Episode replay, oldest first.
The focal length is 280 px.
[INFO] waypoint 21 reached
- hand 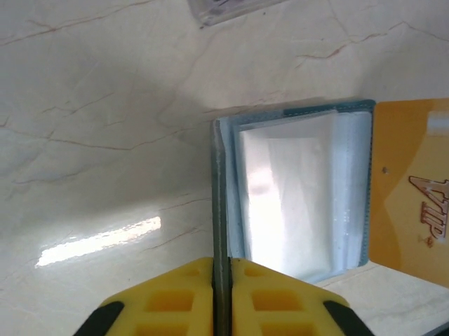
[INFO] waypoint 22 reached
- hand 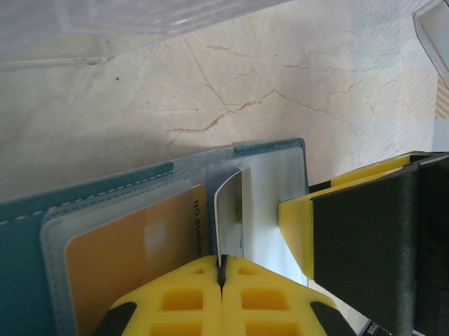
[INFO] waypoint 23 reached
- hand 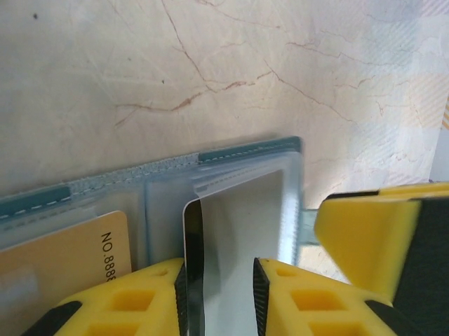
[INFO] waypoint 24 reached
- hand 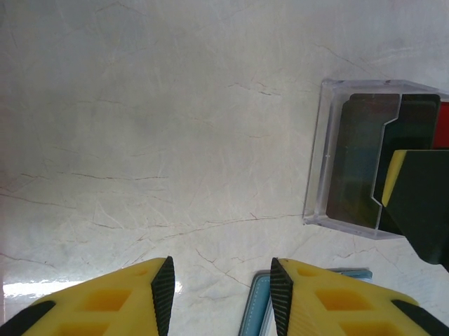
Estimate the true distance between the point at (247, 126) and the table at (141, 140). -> about 65 millimetres
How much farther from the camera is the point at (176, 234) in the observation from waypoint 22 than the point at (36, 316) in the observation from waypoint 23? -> 31 millimetres
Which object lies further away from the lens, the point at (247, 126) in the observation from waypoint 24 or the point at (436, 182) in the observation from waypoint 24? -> the point at (247, 126) in the observation from waypoint 24
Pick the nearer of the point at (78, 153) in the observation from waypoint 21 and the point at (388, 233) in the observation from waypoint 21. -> the point at (78, 153) in the observation from waypoint 21
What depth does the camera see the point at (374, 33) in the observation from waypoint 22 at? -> about 227 millimetres
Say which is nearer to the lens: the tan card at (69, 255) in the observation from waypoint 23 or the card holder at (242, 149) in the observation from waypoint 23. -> the tan card
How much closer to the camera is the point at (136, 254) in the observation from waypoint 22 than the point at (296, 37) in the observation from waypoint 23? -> 35 millimetres
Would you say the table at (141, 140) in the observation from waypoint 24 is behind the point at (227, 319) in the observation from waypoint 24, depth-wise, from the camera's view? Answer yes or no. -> no
